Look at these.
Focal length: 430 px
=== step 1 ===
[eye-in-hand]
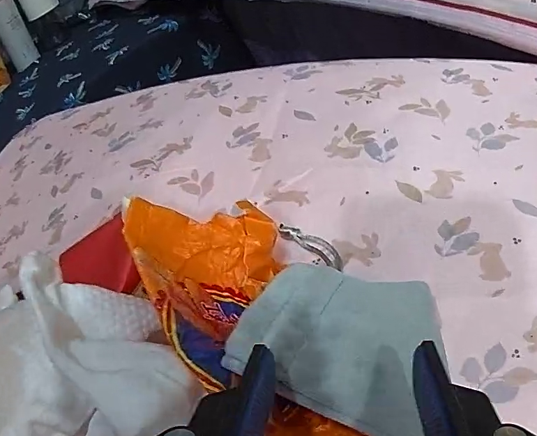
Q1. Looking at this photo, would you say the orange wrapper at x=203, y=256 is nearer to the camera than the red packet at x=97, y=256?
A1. yes

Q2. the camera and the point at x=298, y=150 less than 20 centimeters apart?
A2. no

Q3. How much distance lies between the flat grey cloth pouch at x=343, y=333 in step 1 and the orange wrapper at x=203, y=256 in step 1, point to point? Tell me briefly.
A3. Straight line: 7.4 centimeters.

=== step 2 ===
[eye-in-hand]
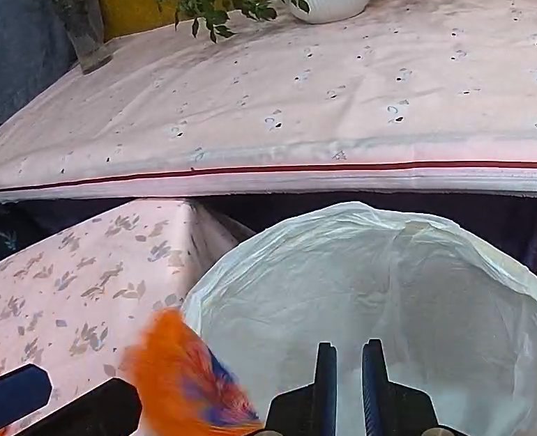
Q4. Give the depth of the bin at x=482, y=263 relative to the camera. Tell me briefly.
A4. 24.5 centimeters, roughly.

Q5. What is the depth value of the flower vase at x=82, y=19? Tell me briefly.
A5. It's 106.5 centimeters away.

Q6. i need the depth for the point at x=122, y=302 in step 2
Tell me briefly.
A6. It's about 35.6 centimeters away.

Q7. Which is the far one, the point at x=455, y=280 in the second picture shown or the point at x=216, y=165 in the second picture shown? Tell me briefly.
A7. The point at x=216, y=165 in the second picture shown sits farther back.

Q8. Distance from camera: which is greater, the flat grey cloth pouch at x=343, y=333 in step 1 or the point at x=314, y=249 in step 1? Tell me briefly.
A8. The point at x=314, y=249 in step 1 is further away.

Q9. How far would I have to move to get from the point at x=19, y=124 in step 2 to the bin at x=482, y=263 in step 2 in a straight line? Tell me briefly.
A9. Looks like 112.6 centimeters.

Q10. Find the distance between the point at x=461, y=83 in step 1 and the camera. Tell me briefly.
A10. Close to 28.5 centimeters.

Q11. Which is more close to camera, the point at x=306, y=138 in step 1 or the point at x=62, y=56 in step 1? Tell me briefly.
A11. Pretty sure it's the point at x=306, y=138 in step 1.

